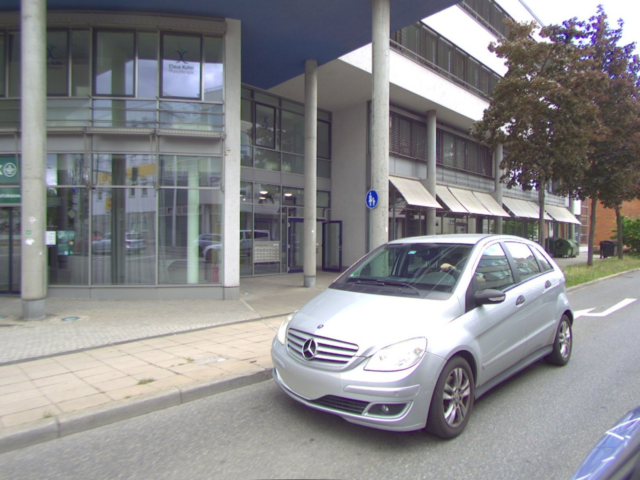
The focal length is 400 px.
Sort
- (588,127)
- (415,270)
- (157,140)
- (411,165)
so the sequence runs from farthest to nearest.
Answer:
(411,165) → (588,127) → (157,140) → (415,270)

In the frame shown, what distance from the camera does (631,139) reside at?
61.3 feet

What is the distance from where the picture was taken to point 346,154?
1746 centimetres

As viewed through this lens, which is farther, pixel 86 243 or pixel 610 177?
pixel 610 177

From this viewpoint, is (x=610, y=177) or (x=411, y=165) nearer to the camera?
(x=411, y=165)

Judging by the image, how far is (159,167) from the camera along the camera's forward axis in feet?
32.9

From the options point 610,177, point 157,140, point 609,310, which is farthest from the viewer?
point 610,177

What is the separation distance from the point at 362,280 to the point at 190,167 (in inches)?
304

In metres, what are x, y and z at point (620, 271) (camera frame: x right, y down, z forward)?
(13.45, 1.33, 18.55)

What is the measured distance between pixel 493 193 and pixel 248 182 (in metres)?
14.9

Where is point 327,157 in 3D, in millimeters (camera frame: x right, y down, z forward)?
(321, -3576, 17808)

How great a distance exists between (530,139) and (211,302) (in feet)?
39.7

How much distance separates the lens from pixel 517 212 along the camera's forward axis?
2301 centimetres

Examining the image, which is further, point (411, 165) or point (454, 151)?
point (454, 151)

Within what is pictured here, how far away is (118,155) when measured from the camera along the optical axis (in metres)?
10.1

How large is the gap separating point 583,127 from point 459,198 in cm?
673

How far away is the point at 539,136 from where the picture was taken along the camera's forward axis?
14721mm

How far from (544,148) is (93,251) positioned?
14599 millimetres

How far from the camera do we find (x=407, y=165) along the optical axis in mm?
17578

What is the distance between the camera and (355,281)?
4284mm

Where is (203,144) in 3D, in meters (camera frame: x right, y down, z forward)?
(-3.00, -2.35, 9.99)

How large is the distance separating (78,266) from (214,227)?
3.70 meters

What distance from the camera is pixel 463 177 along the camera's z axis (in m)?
21.3
